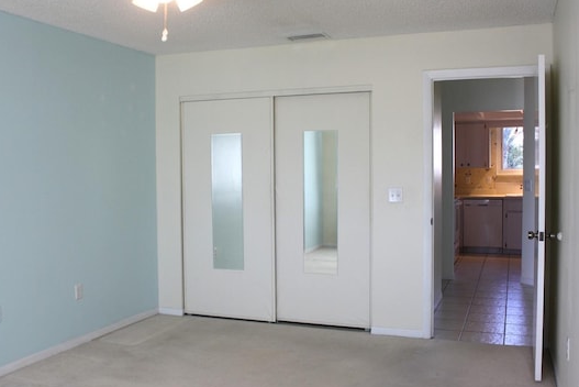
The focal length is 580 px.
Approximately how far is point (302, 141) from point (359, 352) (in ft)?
5.83

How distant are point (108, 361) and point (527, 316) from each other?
3.64m

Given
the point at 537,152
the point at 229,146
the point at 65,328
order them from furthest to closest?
the point at 229,146
the point at 65,328
the point at 537,152

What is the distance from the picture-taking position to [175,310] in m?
5.32

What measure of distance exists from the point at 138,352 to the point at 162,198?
158cm

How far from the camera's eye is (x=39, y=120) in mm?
4013

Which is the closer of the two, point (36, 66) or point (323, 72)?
point (36, 66)

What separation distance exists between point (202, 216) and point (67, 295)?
141 centimetres

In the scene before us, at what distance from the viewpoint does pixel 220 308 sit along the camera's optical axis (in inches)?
206

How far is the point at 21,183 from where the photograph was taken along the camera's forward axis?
12.7ft

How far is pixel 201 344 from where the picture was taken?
14.4 ft

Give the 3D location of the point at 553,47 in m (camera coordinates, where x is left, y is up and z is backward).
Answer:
(-1.84, 1.02, -4.13)

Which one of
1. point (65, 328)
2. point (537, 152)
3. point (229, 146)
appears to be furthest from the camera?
point (229, 146)

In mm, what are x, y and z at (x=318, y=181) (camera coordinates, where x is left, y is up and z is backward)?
(-236, 96, -4858)

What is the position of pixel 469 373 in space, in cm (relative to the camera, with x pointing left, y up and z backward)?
(-115, -115, -375)

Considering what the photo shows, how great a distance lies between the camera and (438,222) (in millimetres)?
5947

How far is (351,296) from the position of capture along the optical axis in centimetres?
481

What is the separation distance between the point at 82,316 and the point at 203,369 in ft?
3.95

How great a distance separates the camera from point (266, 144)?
499 centimetres

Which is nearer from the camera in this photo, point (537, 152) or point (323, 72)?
point (537, 152)

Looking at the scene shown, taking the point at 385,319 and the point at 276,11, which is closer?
the point at 276,11

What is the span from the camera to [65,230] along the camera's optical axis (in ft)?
13.9

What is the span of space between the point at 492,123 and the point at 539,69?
6151 mm
